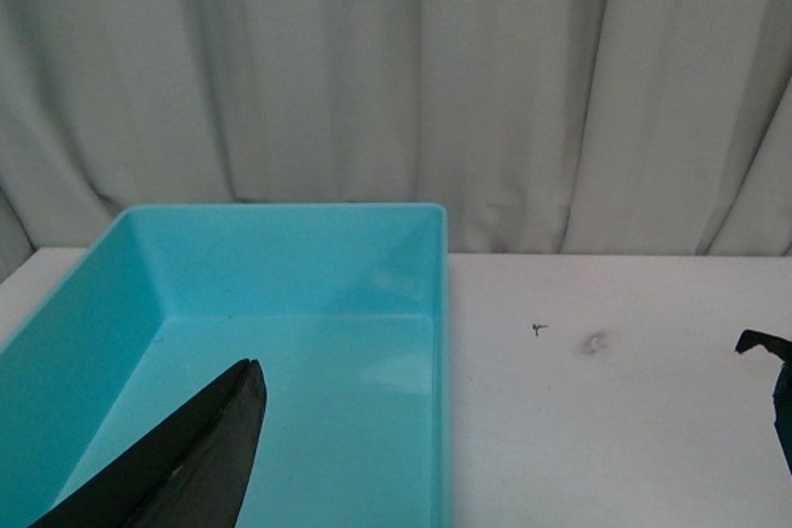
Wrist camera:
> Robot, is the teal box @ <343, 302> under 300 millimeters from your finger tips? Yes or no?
no
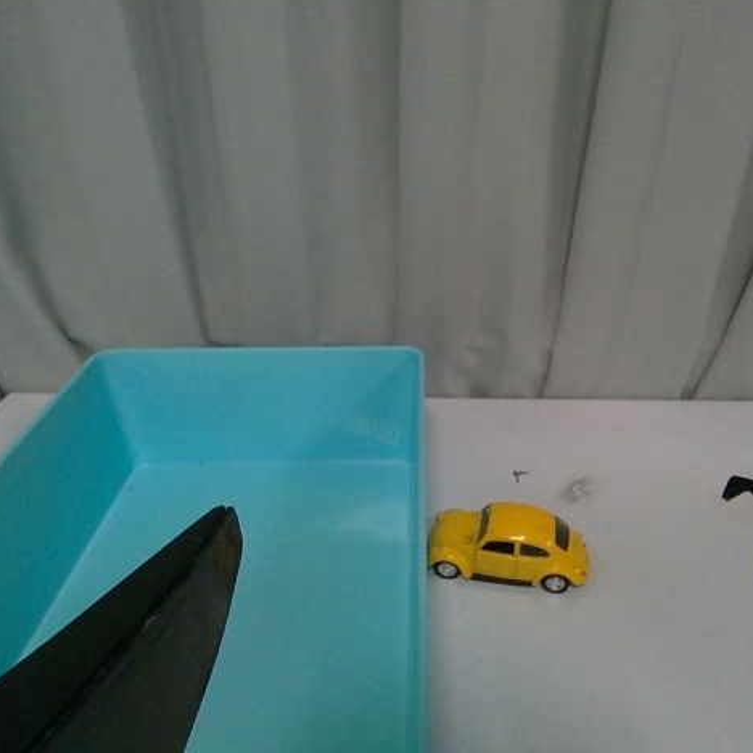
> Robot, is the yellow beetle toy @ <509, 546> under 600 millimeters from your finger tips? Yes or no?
yes
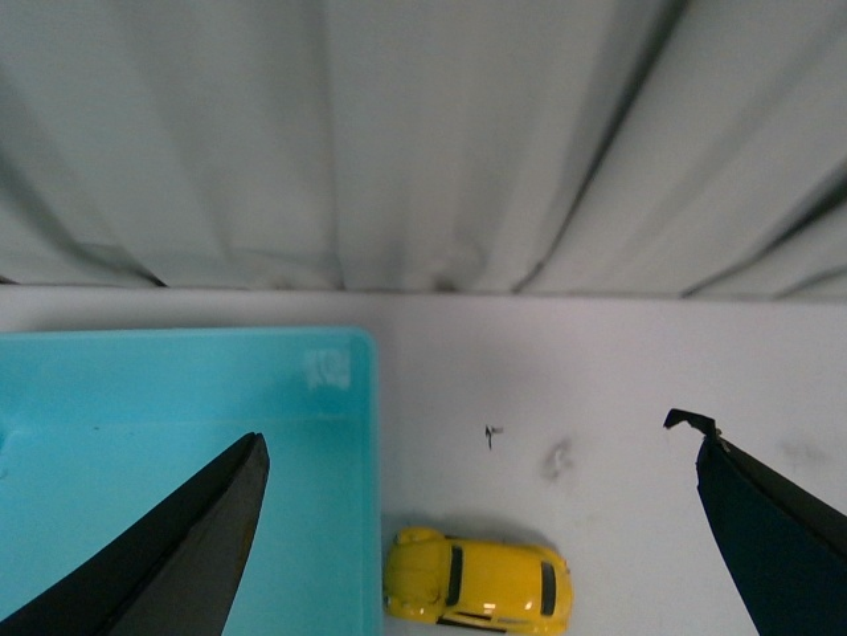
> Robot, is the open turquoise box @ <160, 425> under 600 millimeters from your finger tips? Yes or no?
yes
